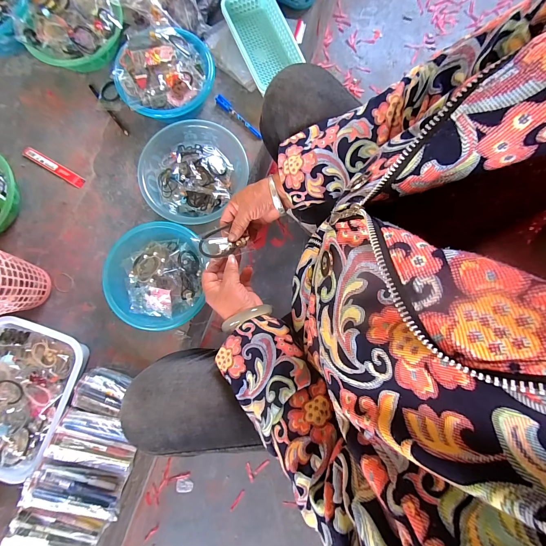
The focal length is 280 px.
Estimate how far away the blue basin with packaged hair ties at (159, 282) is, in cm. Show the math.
Endpoints: (153, 221), (153, 331)
Physical size: about 24.6 cm
Size in pixels = 331 - 221 = 110 px
Depth = focal length * physical size / size in pixels = 280 * 24.6 / 110 = 62.6 cm
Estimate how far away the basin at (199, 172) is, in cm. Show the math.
Endpoints: (136, 171), (249, 171)
Physical size: about 26.4 cm
Size in pixels = 249 - 136 = 113 px
Depth = focal length * physical size / size in pixels = 280 * 26.4 / 113 = 65.4 cm
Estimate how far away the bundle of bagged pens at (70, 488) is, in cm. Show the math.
Endpoints: (24, 483), (119, 498)
Physical size: about 18.1 cm
Size in pixels = sqrt((119 - 24)^2 + (498 - 483)^2) = 96 px
Depth = focal length * physical size / size in pixels = 280 * 18.1 / 96 = 52.8 cm
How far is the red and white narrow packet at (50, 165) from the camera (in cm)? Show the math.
Endpoints: (24, 149), (84, 185)
Physical size: about 17.3 cm
Size in pixels = sqrt((84 - 24)^2 + (185 - 149)^2) = 70 px
Depth = focal length * physical size / size in pixels = 280 * 17.3 / 70 = 69.2 cm
